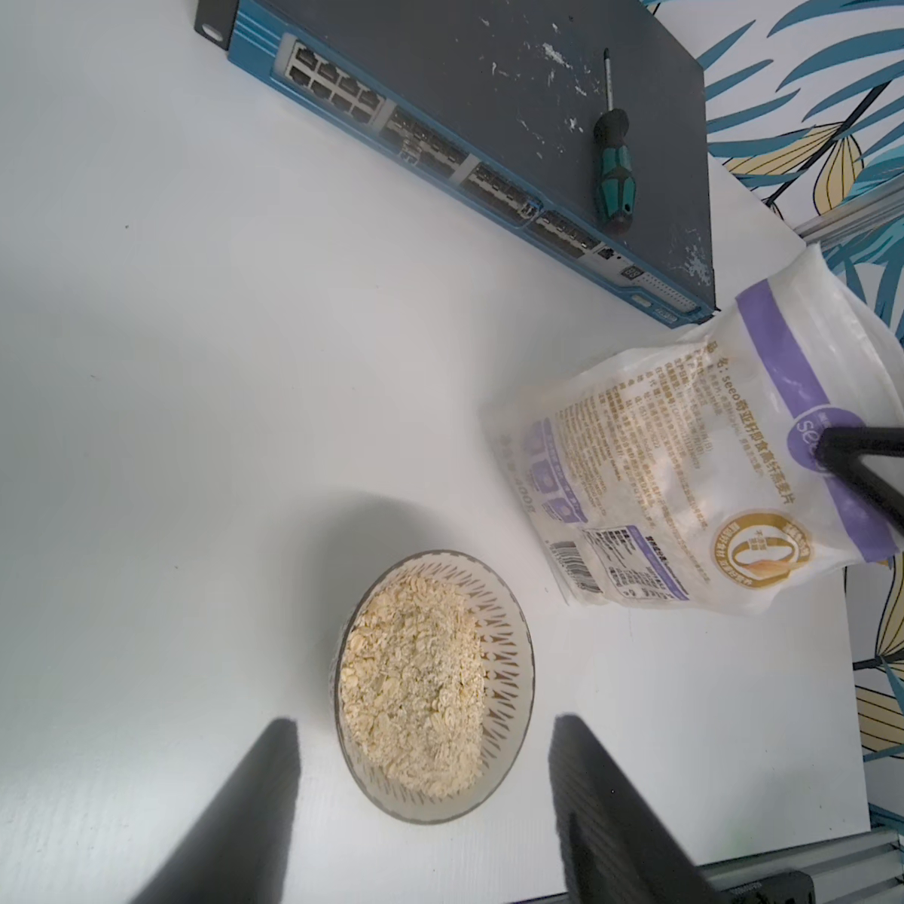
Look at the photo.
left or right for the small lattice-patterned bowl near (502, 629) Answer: Right.
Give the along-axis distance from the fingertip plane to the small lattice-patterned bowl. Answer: 146 millimeters.
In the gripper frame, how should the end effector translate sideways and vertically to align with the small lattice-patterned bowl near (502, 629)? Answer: Right 44 millimeters, then down 122 millimeters.
